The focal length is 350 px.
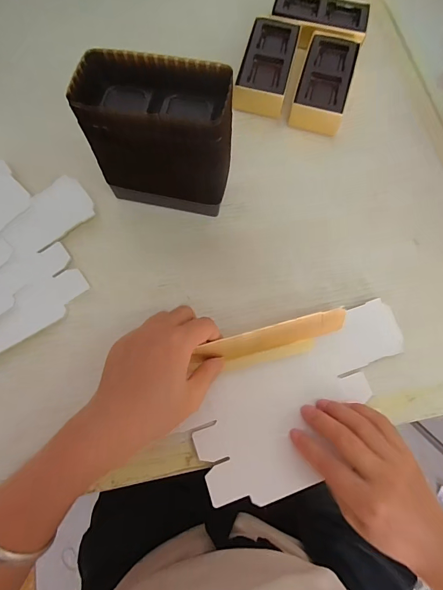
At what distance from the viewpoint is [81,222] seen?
0.342 m

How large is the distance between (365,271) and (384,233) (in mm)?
52

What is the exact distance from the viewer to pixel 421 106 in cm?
41.8

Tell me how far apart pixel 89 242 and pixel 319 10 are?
1.269ft

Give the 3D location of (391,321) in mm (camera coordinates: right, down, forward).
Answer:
(156, 24, 322)

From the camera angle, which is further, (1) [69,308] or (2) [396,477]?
(1) [69,308]

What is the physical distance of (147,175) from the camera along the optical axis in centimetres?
31.9

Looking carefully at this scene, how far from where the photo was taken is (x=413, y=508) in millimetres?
250

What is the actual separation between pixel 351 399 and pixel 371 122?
0.316 m

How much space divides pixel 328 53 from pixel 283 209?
0.635ft

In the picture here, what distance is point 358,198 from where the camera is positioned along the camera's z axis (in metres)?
0.381

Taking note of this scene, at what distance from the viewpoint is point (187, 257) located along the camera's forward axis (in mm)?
347

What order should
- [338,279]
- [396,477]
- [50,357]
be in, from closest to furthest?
[396,477] → [50,357] → [338,279]

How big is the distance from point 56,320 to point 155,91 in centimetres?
21.1

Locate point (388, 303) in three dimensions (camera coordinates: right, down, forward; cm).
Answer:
(15.6, 0.8, 32.9)

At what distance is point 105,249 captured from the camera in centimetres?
34.5

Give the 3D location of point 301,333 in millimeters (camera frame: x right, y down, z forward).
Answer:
(69, 34, 304)

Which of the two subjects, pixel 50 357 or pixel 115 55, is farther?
pixel 50 357

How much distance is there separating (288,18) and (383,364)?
0.405 meters

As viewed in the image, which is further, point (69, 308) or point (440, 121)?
point (440, 121)

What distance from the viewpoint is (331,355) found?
12.28 inches

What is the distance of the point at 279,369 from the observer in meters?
0.310

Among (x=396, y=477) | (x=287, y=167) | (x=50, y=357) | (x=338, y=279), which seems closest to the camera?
(x=396, y=477)
